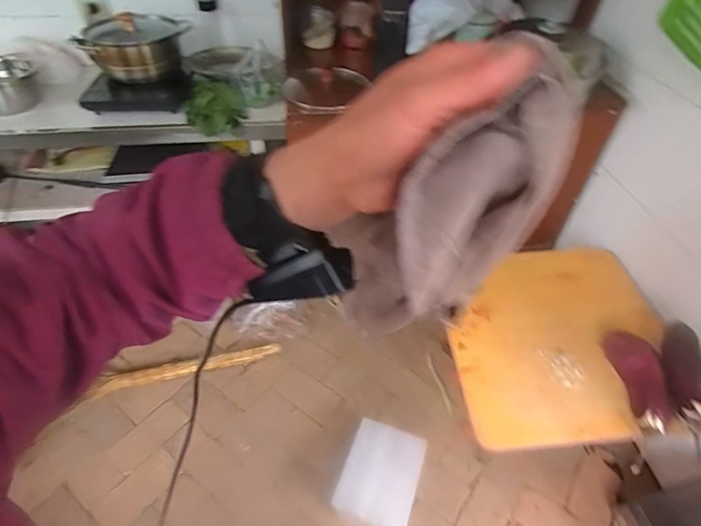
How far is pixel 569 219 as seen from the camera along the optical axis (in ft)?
5.187

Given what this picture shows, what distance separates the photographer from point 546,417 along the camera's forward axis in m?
1.014

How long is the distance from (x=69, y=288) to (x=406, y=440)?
3.616 ft

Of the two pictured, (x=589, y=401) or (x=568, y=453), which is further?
(x=568, y=453)

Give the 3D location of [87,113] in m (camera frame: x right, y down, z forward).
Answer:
(-0.750, -0.427, 1.241)

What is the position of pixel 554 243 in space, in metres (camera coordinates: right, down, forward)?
(0.790, -0.074, 1.649)

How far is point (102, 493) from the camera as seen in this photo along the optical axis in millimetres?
1279

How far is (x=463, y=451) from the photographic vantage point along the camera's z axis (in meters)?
1.324

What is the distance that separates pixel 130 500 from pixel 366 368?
2.769 ft

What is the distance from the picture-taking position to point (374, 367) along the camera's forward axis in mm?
1577

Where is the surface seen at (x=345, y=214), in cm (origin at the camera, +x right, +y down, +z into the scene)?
(-0.3, -2.9, 26.1)

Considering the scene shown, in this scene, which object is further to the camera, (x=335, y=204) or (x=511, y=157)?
(x=335, y=204)

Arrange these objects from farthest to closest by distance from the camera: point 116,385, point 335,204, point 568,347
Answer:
1. point 116,385
2. point 568,347
3. point 335,204

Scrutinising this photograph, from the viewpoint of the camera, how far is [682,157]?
118.6cm

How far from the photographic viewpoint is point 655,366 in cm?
103.1

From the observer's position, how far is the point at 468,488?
126.0cm

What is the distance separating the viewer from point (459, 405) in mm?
1452

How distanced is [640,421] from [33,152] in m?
2.000

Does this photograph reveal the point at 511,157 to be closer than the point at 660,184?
Yes

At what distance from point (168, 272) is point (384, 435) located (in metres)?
1.073

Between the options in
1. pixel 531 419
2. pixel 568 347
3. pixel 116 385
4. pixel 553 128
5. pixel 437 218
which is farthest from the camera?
pixel 116 385

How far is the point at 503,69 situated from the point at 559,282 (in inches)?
48.86

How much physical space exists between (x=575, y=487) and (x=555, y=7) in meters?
1.528
